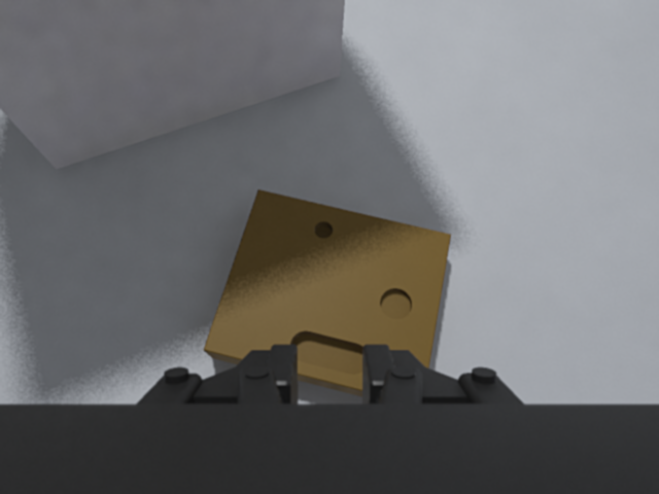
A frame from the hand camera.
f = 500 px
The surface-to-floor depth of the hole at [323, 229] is 0.5 cm.
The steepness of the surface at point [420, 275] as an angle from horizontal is 0 deg.
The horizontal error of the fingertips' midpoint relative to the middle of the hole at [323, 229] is 7.8 cm.
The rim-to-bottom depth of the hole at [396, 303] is 0.4 cm.
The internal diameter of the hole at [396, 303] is 1.4 cm.
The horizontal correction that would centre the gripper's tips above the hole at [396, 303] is 5.4 cm.
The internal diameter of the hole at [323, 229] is 0.8 cm.
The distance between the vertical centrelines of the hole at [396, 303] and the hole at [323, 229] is 4.6 cm.
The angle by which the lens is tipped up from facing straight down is 22 deg.
